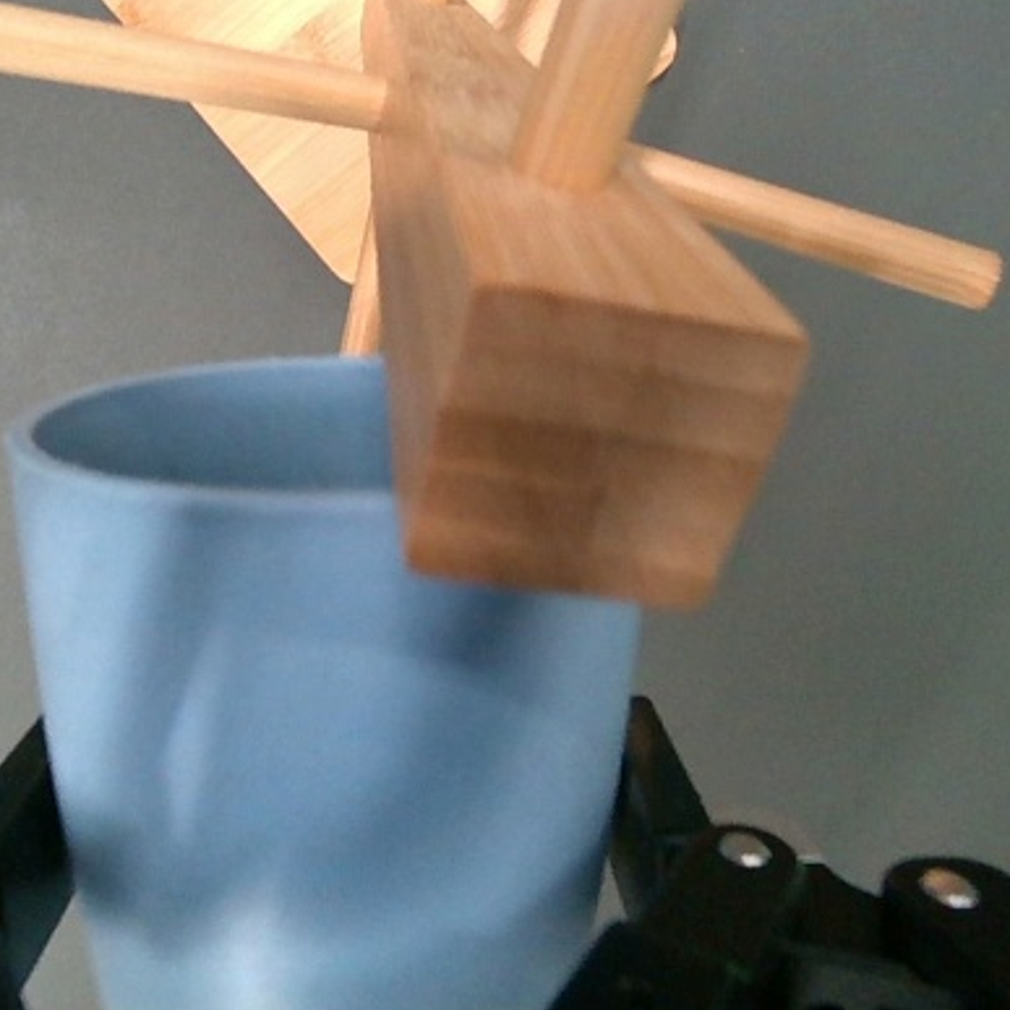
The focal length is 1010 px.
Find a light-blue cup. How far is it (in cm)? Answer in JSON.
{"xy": [335, 763], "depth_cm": 10.4}
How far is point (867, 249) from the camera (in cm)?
17.5
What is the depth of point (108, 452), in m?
0.132
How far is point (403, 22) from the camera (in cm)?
20.3
